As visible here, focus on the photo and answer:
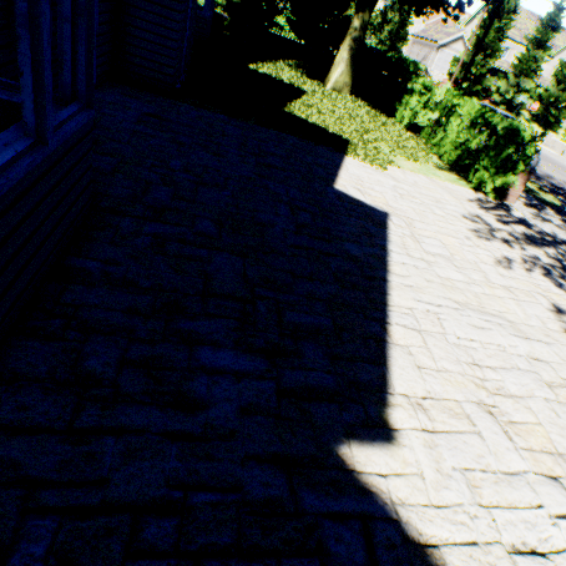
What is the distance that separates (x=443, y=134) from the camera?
12.3 metres

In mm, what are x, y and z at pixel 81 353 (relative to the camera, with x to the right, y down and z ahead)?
(-1353, 484, 2770)

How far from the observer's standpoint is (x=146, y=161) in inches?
224

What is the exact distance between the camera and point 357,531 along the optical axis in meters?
2.25

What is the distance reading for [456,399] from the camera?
3.43 metres

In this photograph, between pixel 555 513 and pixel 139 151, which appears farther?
pixel 139 151

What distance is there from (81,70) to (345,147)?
7306 mm

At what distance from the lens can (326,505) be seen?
233 cm

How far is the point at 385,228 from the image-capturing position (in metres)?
6.29

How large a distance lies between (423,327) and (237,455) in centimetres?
262

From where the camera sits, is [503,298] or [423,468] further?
[503,298]

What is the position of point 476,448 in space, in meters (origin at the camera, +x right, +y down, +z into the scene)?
(1.54, 1.31, 3.03)

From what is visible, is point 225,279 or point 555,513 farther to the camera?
point 225,279

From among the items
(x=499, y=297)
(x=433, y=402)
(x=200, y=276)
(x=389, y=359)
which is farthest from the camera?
(x=499, y=297)

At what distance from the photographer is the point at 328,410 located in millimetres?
2936

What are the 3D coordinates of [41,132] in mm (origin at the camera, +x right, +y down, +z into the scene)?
(-1571, -977, 2752)

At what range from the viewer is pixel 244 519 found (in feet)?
7.07

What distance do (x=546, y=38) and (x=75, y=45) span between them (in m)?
51.6

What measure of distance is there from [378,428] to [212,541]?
143 centimetres

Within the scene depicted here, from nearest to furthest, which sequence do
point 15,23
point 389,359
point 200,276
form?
1. point 389,359
2. point 200,276
3. point 15,23

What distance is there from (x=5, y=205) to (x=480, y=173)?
10314 millimetres

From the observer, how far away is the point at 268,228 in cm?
510

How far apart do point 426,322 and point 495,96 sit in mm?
49708
